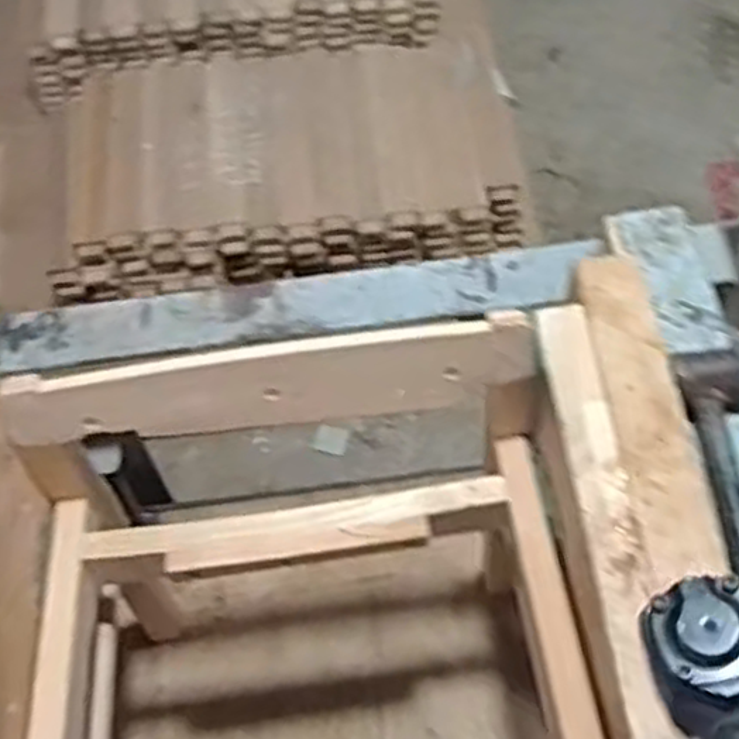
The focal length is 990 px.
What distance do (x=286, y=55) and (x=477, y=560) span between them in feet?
3.539

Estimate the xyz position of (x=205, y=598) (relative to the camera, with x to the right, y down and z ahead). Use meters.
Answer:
(-0.208, 0.293, 1.257)

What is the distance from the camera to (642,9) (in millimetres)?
2303

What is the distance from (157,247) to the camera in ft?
5.264

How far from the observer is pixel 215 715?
3.880 ft

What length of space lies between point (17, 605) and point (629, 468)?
1.618 ft

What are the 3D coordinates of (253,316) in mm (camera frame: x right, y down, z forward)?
(-120, -54, 1035)

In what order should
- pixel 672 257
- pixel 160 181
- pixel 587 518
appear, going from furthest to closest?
1. pixel 160 181
2. pixel 672 257
3. pixel 587 518

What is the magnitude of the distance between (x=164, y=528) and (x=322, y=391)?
827 millimetres

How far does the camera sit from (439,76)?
1693 millimetres

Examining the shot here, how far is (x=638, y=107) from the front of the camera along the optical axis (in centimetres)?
210.9

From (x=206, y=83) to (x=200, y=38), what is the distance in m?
0.167

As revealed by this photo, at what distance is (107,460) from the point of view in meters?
1.154

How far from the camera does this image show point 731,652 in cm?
45.7

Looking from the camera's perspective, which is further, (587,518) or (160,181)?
(160,181)

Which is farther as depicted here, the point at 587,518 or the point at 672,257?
the point at 672,257

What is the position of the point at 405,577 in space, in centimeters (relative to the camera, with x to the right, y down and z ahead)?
(4.7, 26.5, 124.4)

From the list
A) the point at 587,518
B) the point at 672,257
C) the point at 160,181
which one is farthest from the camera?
the point at 160,181

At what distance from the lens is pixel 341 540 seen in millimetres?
856

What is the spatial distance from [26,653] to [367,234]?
965 millimetres

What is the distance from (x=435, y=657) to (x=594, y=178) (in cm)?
116.8

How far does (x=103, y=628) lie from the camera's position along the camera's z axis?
946 millimetres
